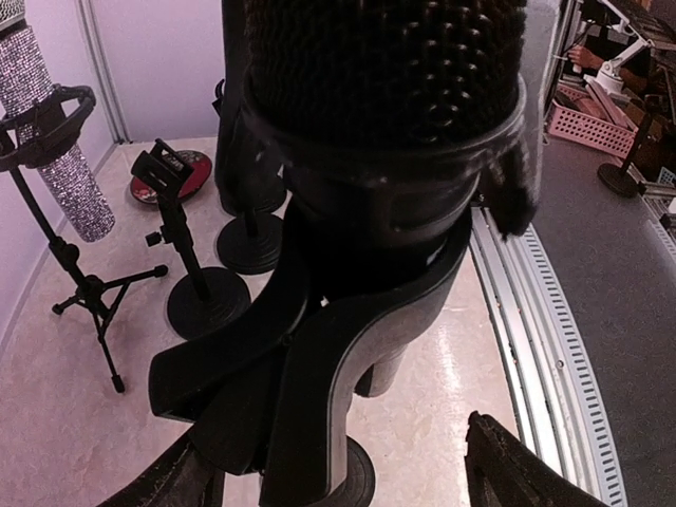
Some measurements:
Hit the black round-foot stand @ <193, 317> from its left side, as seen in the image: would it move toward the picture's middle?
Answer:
Yes
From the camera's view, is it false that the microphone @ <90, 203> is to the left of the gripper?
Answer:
No
